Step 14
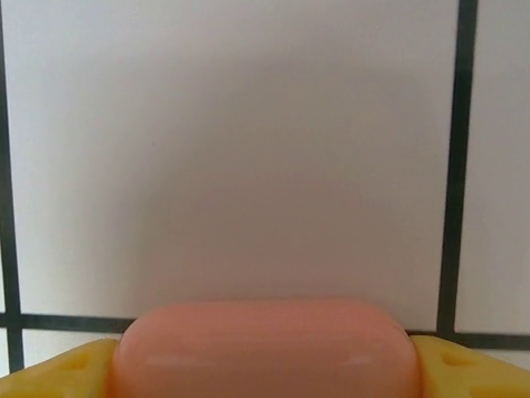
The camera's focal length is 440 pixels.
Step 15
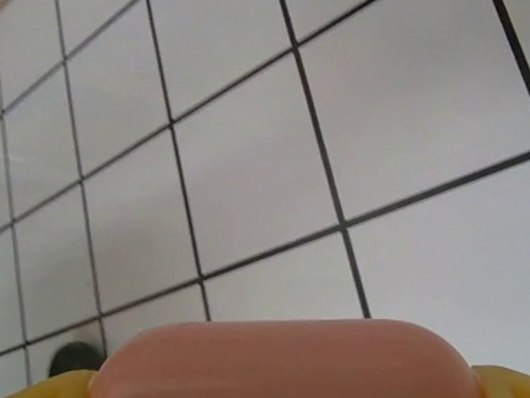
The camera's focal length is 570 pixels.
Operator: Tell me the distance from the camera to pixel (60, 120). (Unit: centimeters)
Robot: 43.8 cm
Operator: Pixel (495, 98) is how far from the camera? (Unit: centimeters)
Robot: 23.4 cm
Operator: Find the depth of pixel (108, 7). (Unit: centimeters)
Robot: 41.2 cm
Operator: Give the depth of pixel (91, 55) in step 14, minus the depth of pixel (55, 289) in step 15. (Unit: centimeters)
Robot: -33.1 cm
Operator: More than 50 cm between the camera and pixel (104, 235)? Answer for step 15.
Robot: no
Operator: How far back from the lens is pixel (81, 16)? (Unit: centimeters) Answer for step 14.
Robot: 9.3 cm
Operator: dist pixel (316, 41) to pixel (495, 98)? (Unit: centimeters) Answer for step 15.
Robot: 9.9 cm
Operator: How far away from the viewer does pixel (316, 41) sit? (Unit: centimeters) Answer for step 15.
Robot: 29.4 cm
